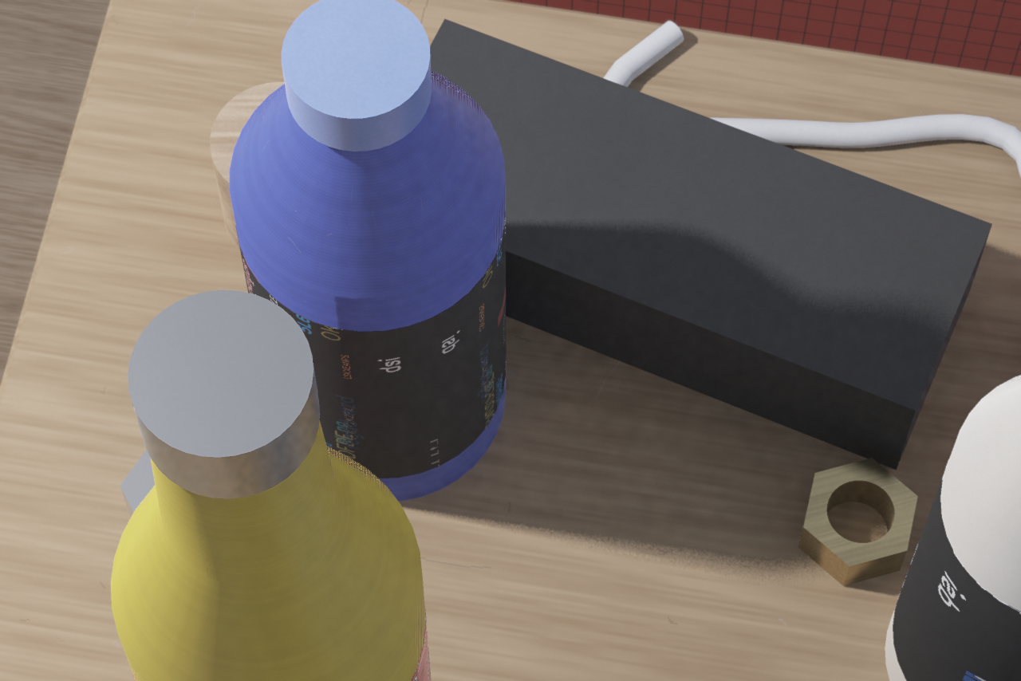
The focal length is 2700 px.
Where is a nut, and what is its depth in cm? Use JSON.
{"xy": [869, 492], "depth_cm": 67.0}
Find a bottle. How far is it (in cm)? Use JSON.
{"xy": [257, 516], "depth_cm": 45.5}
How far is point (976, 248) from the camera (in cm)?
66.8
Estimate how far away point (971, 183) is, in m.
0.72
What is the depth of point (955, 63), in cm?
131.9
